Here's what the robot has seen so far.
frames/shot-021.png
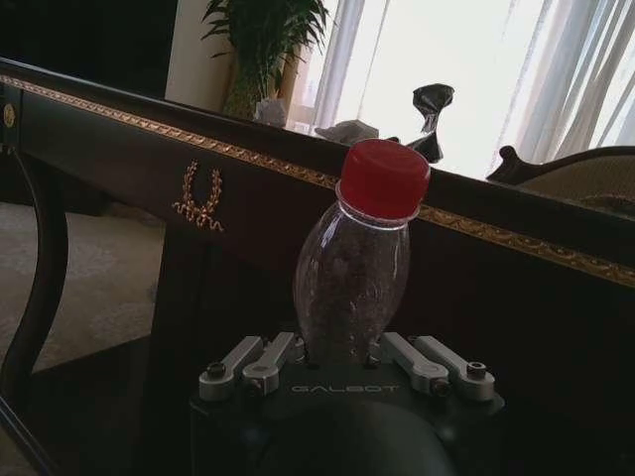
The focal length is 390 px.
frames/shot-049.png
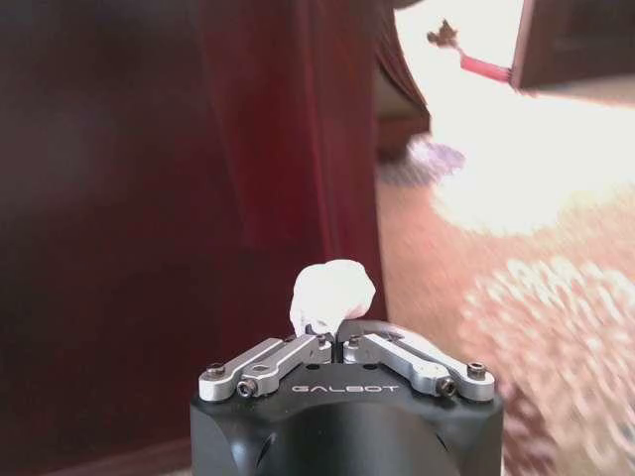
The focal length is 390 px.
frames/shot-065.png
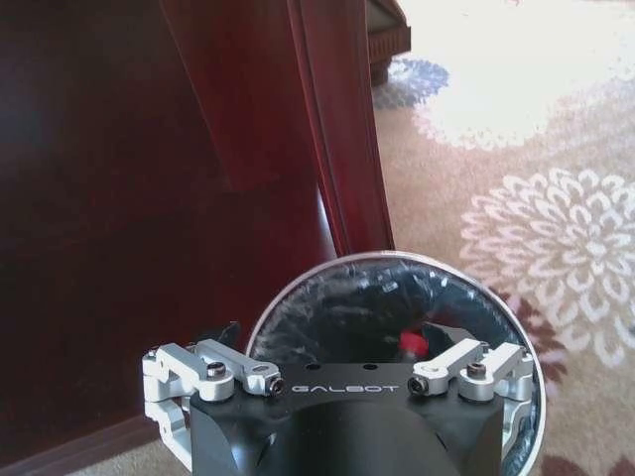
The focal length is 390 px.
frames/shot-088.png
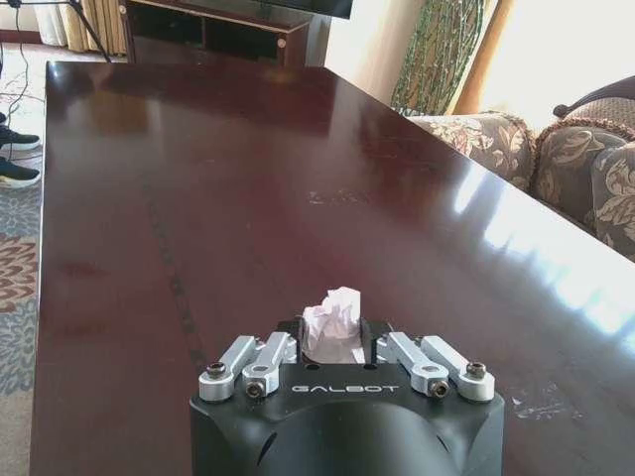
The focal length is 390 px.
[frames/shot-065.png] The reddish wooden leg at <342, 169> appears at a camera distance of 1.4 feet.
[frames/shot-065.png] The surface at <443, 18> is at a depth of 5.4 feet.
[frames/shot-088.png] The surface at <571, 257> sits 1.1 feet from the camera.
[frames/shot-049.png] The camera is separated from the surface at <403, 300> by 2.7 feet.
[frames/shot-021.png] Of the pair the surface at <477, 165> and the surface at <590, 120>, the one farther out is the surface at <477, 165>.
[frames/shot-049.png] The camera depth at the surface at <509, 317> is 2.5 feet.
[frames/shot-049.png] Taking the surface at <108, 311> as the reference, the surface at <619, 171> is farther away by 1.4 feet.
